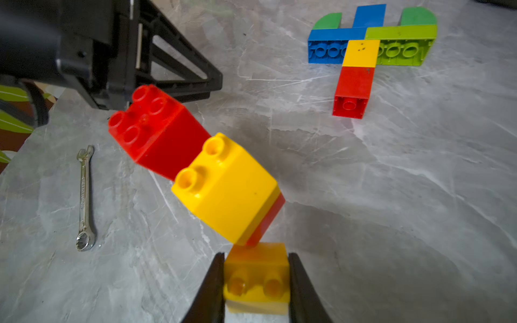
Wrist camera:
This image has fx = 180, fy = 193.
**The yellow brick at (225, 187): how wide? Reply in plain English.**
Side to side, the width of the yellow brick at (225, 187) is about 1.6 in.

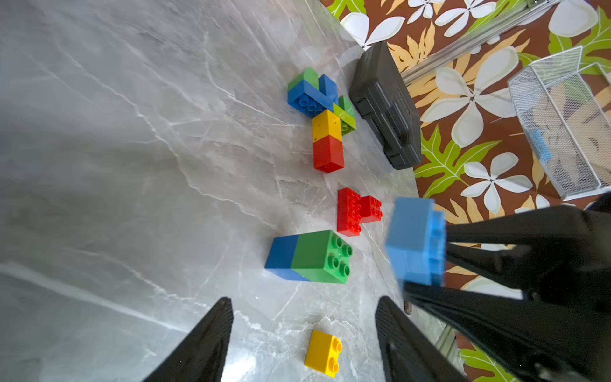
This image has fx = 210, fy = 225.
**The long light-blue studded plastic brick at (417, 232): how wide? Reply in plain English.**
Side to side, the width of the long light-blue studded plastic brick at (417, 232) is about 1.2 in.

